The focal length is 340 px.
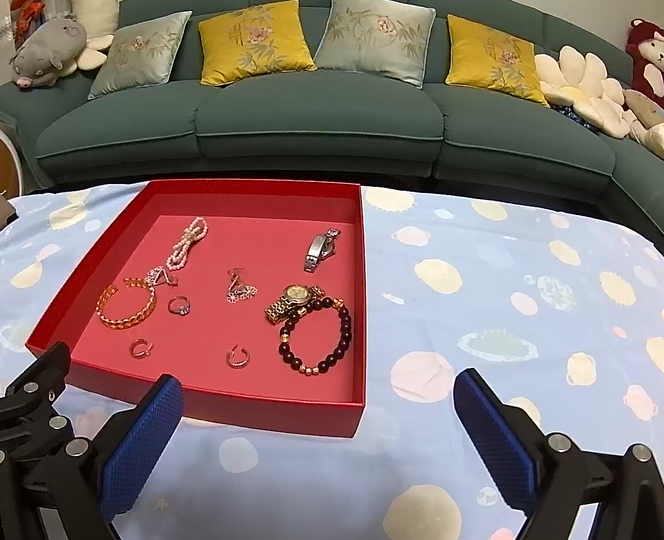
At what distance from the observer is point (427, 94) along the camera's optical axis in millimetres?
944

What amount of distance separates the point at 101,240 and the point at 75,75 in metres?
1.397

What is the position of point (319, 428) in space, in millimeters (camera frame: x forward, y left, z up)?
(188, 7, -95)

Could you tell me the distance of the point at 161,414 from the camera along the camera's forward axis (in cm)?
9.1

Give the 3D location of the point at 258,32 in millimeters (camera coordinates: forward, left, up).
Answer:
(1024, 262, 887)

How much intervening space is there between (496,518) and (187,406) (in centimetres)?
20.8

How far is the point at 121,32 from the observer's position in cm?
103.7

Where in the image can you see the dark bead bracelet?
[318,339]

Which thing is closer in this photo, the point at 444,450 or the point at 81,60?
the point at 444,450

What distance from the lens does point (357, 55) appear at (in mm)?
1067

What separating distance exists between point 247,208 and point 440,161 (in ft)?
2.441

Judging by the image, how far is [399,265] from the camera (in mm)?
324

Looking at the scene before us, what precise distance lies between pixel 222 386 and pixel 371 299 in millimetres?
142

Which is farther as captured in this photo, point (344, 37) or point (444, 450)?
point (344, 37)

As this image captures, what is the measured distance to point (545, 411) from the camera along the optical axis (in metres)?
0.205

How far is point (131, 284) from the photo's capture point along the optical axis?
28.3 centimetres

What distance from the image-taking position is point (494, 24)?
3.626 feet

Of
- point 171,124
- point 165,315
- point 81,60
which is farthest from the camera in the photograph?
point 81,60

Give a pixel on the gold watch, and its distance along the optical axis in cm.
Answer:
[293,302], 26.4 cm
